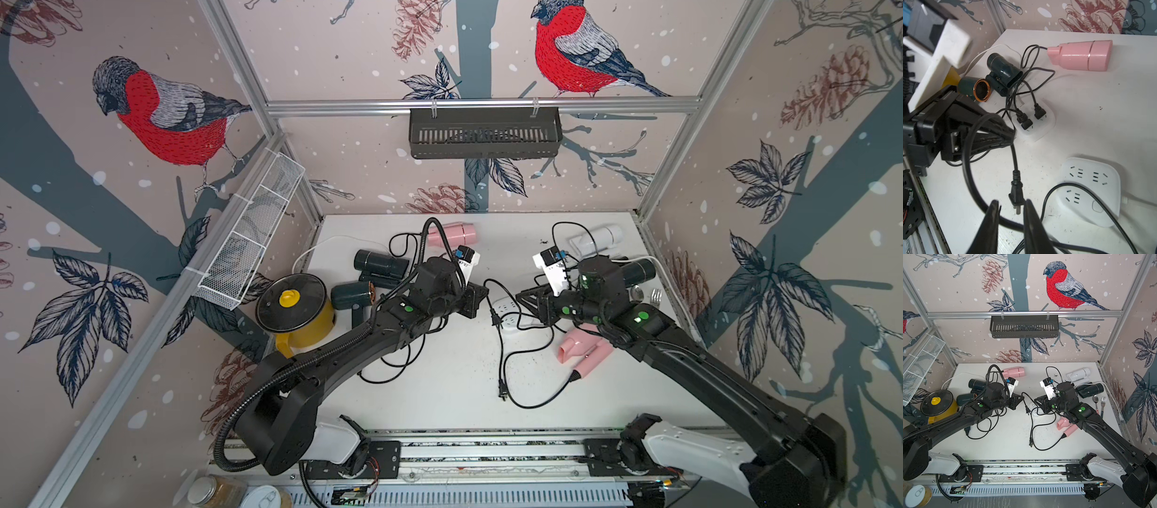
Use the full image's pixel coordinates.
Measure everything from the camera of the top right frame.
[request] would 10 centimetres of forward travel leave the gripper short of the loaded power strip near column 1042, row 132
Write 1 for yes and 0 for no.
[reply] 1
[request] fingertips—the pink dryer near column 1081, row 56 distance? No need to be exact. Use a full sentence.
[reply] The pink dryer near column 1081, row 56 lies roughly 39 centimetres from the fingertips.
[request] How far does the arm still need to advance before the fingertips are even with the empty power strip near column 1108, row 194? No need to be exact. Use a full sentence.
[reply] The approach depth from the fingertips to the empty power strip near column 1108, row 194 is about 10 centimetres.
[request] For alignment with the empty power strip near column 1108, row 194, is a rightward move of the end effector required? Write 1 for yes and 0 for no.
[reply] 1
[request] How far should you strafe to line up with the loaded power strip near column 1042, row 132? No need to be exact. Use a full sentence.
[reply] The left/right gap between the gripper fingers and the loaded power strip near column 1042, row 132 measures 8 centimetres to the right.
